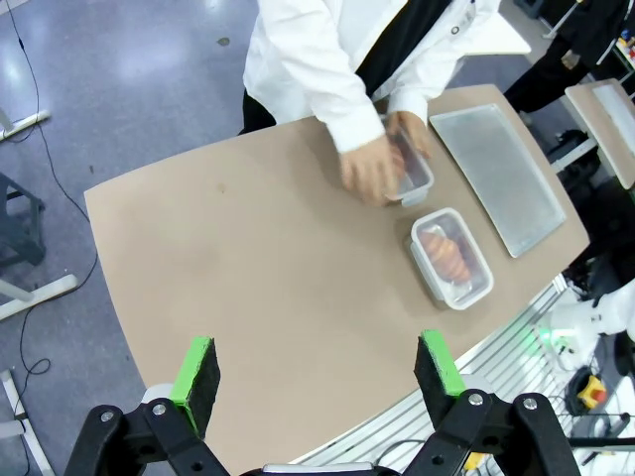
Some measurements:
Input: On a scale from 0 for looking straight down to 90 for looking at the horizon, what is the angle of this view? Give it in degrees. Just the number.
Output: 25
